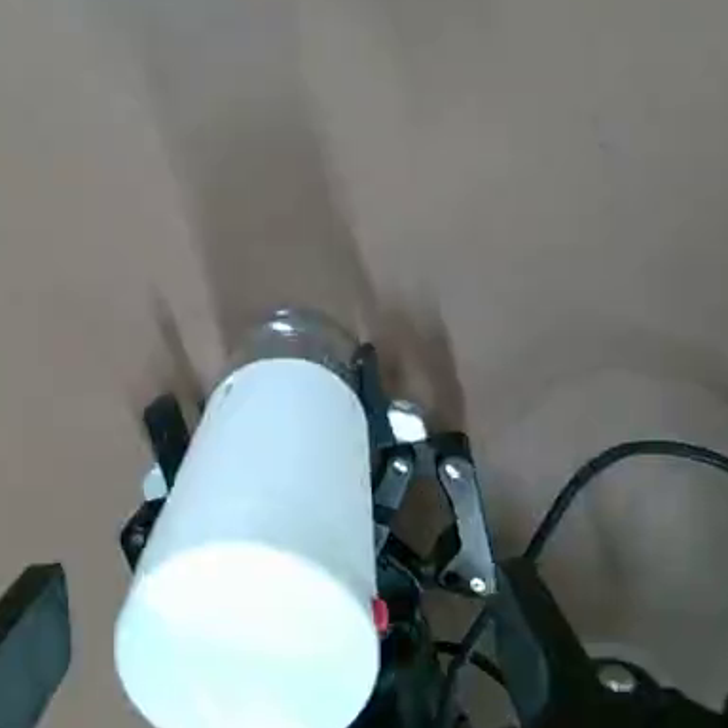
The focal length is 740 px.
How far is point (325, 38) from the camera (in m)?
0.287
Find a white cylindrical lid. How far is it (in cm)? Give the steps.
Pixel: (247, 647)
Edges: (141, 559), (374, 559)
Apparent size = 374 - 141 = 233 px
True size ≈ 5.3 cm
Depth = focal length * true size / apparent size = 740 * 5.3 / 233 = 16.8 cm
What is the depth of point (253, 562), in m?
0.152
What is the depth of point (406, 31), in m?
0.286
